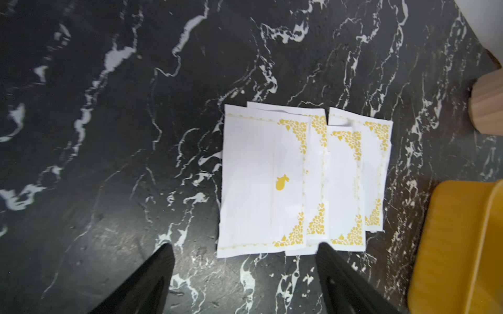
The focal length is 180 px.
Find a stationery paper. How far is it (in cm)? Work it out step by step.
Pixel: (266, 148)
Edge pixels: (260, 252), (268, 111)
Apparent span = sqrt((268 - 260)**2 + (252 - 111)**2) = 141 px
Physical span ~ 14.3 cm
Distance = focal length * physical span / apparent span = 180 * 14.3 / 141 = 18.3 cm
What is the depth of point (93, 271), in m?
0.146
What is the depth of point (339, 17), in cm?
22.5
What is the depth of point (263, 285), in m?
0.197
